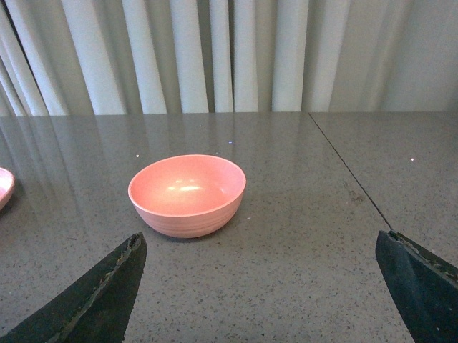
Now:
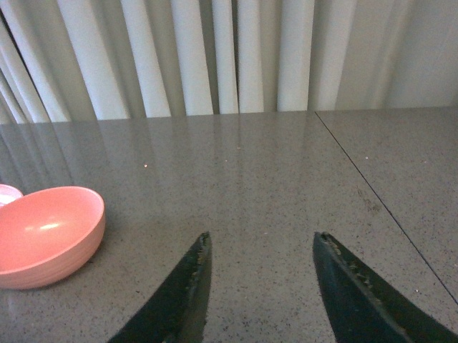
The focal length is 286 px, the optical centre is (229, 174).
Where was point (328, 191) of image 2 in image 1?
[314, 183]
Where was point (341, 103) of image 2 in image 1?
[335, 106]
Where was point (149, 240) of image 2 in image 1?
[134, 221]
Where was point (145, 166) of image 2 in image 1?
[137, 156]
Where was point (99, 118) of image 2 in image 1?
[96, 113]
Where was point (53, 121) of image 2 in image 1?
[51, 114]
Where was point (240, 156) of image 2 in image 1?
[230, 150]
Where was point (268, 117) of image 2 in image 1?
[261, 116]
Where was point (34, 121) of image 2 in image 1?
[33, 114]
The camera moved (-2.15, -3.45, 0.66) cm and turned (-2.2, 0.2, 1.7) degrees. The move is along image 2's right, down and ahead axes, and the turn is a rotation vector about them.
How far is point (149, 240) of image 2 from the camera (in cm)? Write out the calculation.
In image 1: (134, 221)
Lens distortion: small
Corrected for the turn = (134, 221) rotated by (2.2, -0.2, -1.7) degrees = (135, 213)
Shift in y = 213 − 240 = -27 px
Pixels from centre = 213 − 174 = 39 px
Depth = (focal length × move down − pixels from centre × move ahead) / shift = (286 × (-3.45) − 39 × 0.66) / (-27) = (-986.7 − 25.74) / (-27) = -1012.44 / (-27) = 37.5 cm
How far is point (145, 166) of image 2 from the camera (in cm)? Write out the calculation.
In image 1: (137, 156)
Lens distortion: small
Corrected for the turn = (137, 156) rotated by (2.2, -0.2, -1.7) degrees = (135, 148)
Shift in y = 148 − 166 = -18 px
Pixels from centre = 148 − 174 = -26 px
Depth = (focal length × move down − pixels from centre × move ahead) / shift = (286 × (-3.45) − (-26) × 0.66) / (-18) = (-986.7 − (-17.16)) / (-18) = -969.54 / (-18) = 53.9 cm
